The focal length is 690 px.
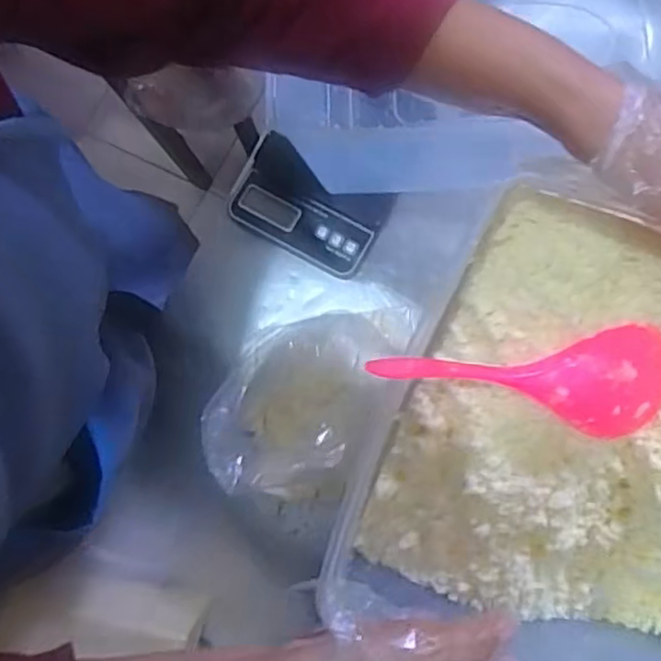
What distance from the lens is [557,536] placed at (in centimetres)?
41.8

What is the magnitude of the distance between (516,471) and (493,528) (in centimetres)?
4.0

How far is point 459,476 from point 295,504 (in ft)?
0.726

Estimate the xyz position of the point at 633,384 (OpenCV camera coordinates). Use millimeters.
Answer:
(168, 30, 370)

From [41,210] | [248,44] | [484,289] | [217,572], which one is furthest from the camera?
[217,572]

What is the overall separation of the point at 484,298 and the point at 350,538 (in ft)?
0.593

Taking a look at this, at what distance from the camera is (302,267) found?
617mm

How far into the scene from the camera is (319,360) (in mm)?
516

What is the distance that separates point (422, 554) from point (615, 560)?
0.134 meters

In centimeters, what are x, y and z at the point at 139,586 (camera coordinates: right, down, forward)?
(-14.3, 19.3, 56.3)

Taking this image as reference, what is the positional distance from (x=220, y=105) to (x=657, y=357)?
2.424ft

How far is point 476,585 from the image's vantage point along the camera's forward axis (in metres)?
0.434

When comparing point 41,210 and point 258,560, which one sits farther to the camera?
point 258,560

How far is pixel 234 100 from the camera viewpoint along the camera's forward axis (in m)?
0.947

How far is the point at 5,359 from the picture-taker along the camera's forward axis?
295 millimetres

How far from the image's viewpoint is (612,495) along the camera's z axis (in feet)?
1.403

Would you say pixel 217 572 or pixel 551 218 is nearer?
pixel 551 218

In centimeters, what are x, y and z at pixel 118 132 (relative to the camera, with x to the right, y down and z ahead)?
(-41.3, -39.1, 135.5)

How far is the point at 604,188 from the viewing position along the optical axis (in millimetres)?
302

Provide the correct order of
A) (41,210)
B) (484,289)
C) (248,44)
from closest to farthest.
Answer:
(41,210)
(248,44)
(484,289)

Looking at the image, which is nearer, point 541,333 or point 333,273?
point 541,333

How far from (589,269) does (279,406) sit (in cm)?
25.0

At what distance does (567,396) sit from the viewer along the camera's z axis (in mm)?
364
